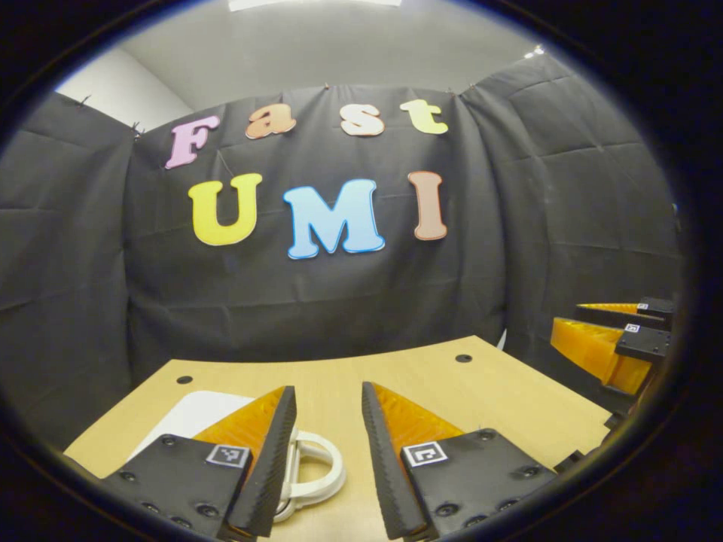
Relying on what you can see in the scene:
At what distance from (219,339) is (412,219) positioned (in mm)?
751

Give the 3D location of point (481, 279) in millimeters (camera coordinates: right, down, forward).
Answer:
(421, 31, 768)

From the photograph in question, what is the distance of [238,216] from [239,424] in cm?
72.1

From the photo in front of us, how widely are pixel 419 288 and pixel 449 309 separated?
0.459 feet

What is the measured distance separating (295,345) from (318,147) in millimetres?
718

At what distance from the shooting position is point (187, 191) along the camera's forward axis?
0.62 metres

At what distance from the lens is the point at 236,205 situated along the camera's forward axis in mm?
653

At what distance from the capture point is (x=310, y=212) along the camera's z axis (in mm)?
680

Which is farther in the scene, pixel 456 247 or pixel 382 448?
pixel 456 247

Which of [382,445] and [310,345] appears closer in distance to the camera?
[382,445]

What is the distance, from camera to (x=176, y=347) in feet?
2.03

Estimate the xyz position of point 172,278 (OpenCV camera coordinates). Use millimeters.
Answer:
(-619, 22, 615)

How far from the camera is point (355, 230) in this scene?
0.70 metres

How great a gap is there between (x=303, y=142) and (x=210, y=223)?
1.395 ft

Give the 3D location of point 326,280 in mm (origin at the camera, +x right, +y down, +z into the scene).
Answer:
(-102, 31, 698)

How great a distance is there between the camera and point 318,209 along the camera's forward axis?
683mm

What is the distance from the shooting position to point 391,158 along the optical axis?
28.43 inches

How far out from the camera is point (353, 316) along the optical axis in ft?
2.32

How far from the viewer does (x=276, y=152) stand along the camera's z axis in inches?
26.03

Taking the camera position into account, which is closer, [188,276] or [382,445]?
[382,445]

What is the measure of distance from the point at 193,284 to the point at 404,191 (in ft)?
2.49
